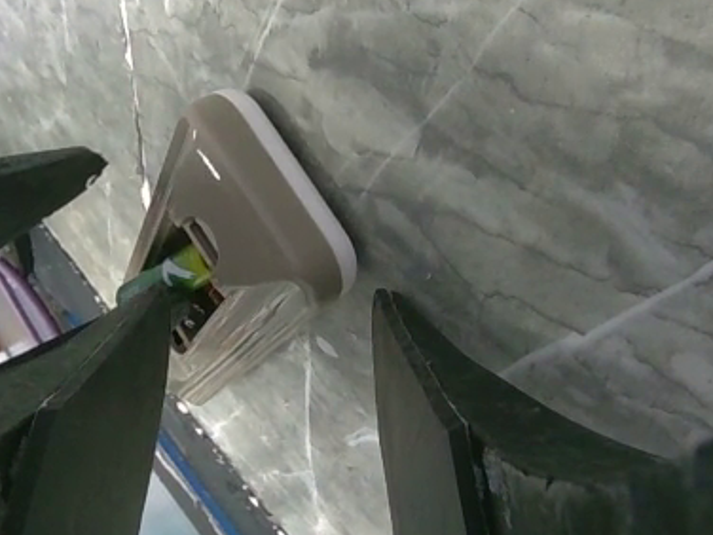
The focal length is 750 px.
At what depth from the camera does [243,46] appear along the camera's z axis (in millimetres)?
147

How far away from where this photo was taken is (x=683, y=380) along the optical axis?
105 millimetres

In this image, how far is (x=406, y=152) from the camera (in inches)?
4.92

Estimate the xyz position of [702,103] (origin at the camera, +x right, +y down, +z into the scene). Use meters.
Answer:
(0.038, -0.018, 0.083)

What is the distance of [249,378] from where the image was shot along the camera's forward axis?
0.787 feet

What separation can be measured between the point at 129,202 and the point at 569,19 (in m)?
0.191

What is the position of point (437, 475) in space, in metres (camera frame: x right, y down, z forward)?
(0.008, 0.022, 0.081)

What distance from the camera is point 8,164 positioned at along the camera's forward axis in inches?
6.45

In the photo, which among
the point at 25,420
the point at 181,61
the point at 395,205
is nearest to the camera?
the point at 25,420

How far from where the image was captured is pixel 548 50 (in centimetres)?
9.4

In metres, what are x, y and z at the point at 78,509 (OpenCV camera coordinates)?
(-0.035, 0.030, 0.092)

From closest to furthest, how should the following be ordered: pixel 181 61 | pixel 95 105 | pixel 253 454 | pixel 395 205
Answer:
pixel 395 205 → pixel 181 61 → pixel 95 105 → pixel 253 454

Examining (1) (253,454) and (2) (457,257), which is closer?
(2) (457,257)

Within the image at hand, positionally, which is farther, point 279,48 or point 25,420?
point 279,48

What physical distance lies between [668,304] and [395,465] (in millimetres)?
46

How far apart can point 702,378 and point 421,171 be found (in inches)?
2.01

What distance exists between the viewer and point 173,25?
165 mm

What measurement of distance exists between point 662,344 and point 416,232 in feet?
0.149

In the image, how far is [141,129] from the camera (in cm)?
21.1

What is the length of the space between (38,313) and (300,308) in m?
0.399

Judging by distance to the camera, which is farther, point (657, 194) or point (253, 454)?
point (253, 454)

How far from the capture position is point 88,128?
0.246 meters

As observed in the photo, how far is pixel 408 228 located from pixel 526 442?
0.209ft
